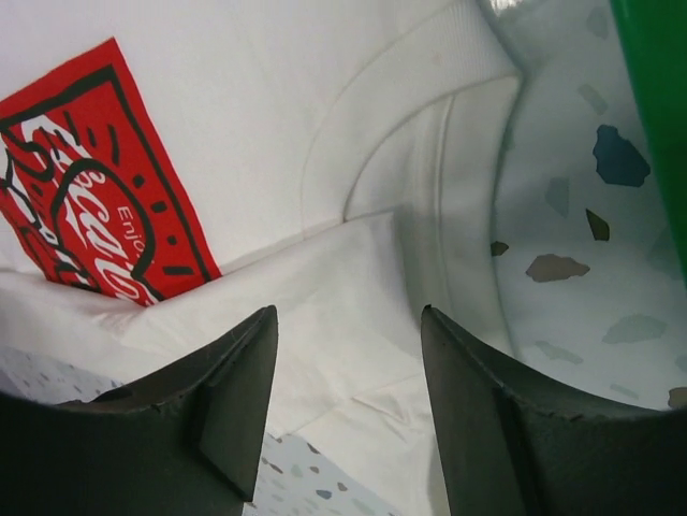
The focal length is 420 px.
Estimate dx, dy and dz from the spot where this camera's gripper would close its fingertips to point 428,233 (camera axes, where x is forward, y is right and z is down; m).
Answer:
(0.025, 0.033, -0.031)

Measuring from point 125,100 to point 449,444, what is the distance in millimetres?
229

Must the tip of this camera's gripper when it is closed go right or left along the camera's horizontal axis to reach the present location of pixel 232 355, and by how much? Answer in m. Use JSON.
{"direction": "left", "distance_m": 0.026}

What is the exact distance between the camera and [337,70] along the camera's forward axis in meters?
0.16

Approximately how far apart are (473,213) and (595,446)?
0.396 ft

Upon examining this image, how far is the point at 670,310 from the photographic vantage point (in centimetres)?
14.3

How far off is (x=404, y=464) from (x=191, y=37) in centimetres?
25.5

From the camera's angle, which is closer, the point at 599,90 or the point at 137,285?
the point at 599,90

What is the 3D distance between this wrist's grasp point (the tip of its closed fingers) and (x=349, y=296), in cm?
5.9

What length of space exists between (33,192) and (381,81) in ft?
1.01

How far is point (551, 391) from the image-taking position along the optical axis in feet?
0.24

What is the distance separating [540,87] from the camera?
0.426 feet

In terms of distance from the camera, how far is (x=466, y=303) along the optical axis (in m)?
0.18

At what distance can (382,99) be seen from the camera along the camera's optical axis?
156 mm

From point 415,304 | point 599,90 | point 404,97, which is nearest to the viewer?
point 599,90

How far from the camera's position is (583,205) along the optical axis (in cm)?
14.0

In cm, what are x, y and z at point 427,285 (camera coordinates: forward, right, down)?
(18.8, 3.3, 0.9)

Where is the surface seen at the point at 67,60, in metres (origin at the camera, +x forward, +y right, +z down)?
(0.230, -0.157, -0.112)

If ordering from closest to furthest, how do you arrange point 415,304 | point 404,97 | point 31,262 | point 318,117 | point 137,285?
point 404,97 < point 318,117 < point 415,304 < point 137,285 < point 31,262

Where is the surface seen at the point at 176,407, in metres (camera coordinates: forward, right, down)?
(0.064, -0.027, 0.022)

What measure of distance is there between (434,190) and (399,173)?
0.01 metres

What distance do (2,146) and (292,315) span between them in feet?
0.88

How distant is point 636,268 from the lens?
14.2cm

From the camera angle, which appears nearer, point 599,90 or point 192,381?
point 192,381

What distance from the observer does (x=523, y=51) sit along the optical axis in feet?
0.42

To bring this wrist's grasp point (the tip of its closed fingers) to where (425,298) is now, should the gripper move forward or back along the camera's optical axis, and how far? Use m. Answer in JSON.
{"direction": "forward", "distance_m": 0.042}

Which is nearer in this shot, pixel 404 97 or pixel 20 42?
pixel 404 97
